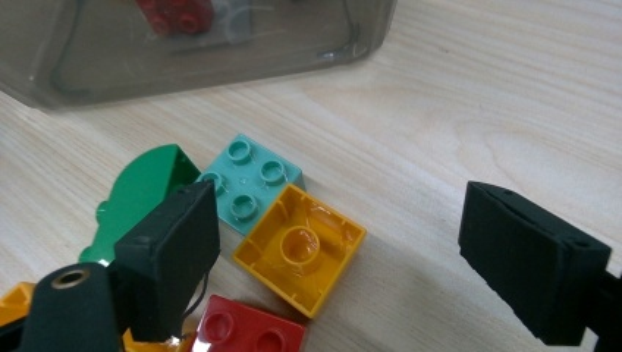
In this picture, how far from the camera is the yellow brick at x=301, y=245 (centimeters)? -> 10.7 centimeters
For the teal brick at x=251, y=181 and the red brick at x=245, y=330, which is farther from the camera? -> the teal brick
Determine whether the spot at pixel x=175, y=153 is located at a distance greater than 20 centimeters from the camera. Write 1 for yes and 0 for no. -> 0
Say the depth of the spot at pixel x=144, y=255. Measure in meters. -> 0.061 meters
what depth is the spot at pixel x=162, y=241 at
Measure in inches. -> 2.5 inches
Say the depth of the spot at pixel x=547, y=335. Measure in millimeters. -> 63 millimeters
